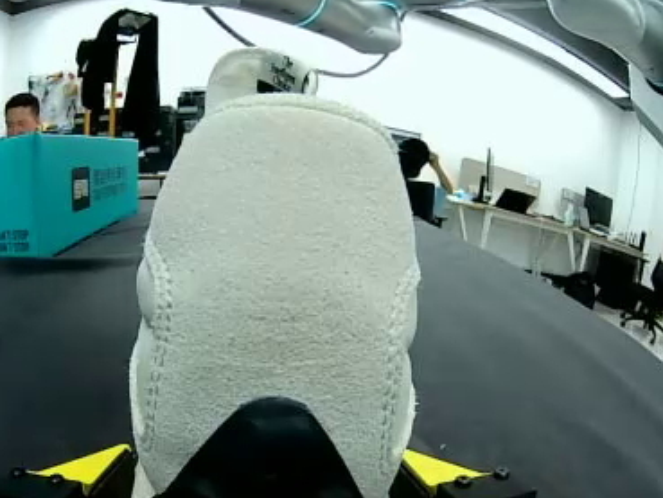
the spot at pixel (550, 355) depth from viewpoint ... 262 millimetres
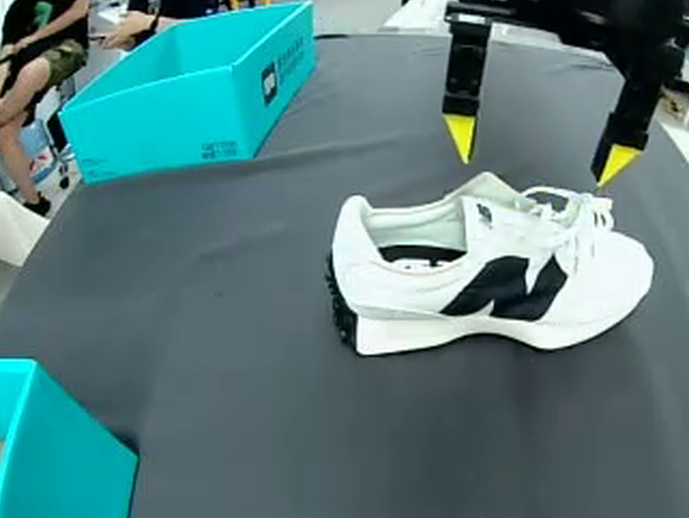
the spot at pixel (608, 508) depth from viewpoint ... 244 millimetres
